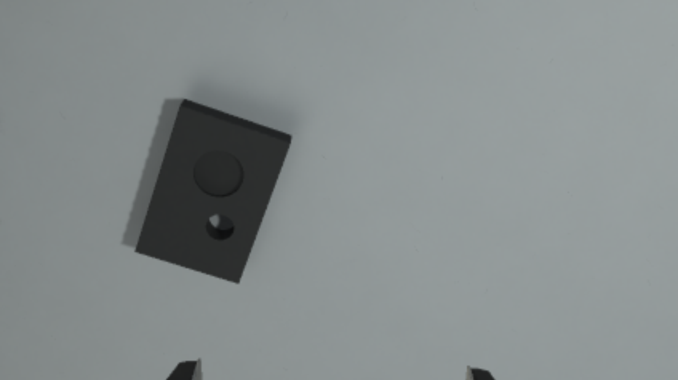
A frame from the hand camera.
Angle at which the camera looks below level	67°
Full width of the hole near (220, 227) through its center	17 millimetres
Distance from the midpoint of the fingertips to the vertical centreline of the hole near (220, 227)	94 millimetres
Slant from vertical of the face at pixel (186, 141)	90°
